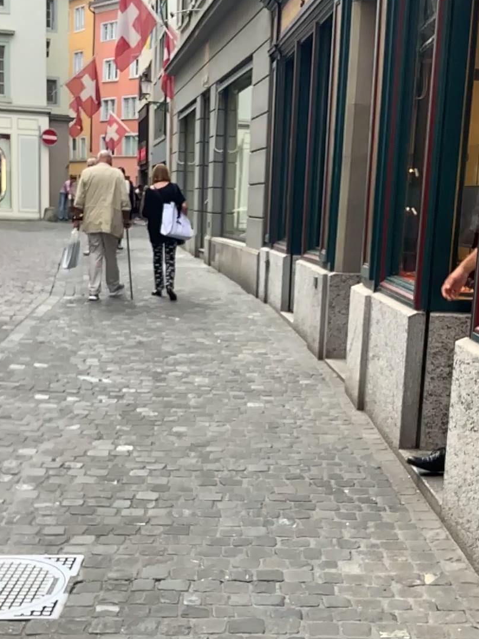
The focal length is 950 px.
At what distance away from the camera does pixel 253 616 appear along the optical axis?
9.49 feet

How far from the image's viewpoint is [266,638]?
2743mm

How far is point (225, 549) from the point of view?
11.3ft

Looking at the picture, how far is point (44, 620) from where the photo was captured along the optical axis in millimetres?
2838

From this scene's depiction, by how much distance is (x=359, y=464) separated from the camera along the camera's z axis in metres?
4.56

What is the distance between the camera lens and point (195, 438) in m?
4.92

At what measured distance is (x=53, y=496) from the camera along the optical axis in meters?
3.99

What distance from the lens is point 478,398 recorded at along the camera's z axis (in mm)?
3296
